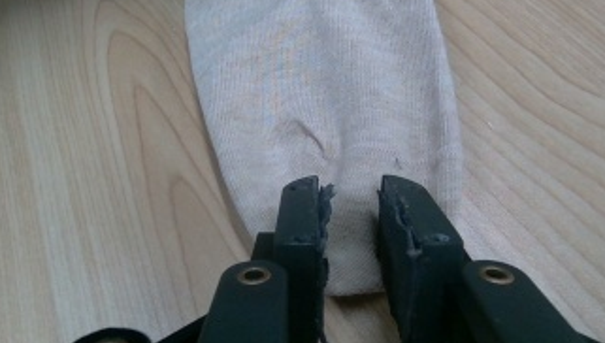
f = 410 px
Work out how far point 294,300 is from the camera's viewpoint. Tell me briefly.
By my estimate, point 294,300 is 75mm from the camera.
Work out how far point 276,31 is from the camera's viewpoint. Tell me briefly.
By my estimate, point 276,31 is 156mm from the camera.
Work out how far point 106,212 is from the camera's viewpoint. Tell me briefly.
By my estimate, point 106,212 is 134mm from the camera.
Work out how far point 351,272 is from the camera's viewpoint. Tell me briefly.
By my estimate, point 351,272 is 92mm from the camera.
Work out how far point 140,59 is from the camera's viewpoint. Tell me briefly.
By my estimate, point 140,59 is 171mm from the camera.
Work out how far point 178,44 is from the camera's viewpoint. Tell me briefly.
By my estimate, point 178,44 is 171mm from the camera.
